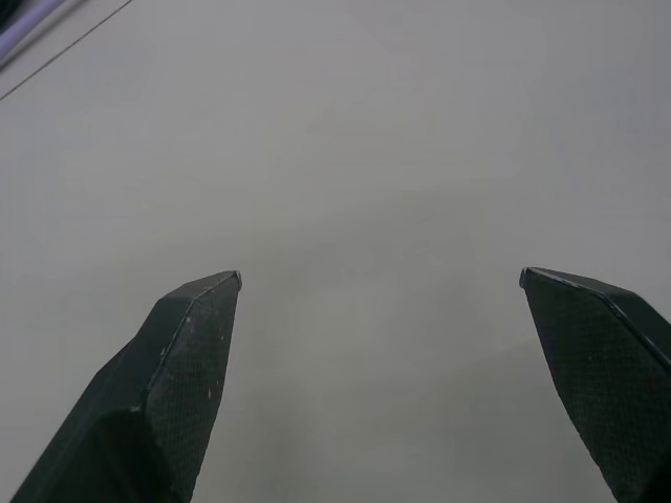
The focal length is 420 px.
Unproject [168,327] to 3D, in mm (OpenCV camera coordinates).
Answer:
(-27, 12, 67)

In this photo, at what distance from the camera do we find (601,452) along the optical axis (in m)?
0.072

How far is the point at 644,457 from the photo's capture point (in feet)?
0.204

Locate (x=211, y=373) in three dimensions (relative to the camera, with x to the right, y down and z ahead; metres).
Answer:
(-0.024, 0.023, 0.079)

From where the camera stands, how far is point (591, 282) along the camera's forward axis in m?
0.080

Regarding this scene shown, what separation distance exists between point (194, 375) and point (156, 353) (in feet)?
0.035

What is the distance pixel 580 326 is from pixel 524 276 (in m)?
0.023

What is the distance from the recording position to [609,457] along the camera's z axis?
70mm

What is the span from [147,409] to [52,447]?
0.013 meters

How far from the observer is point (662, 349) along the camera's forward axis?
0.061 metres

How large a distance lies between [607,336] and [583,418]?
0.018 m

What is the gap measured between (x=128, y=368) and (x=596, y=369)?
0.079 m

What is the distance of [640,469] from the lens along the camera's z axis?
0.063 m

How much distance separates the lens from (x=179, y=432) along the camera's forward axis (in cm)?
6.4

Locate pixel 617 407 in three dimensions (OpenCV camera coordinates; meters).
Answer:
(0.047, 0.026, 0.068)

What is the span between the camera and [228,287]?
0.305 feet

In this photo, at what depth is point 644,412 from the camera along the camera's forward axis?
62 millimetres
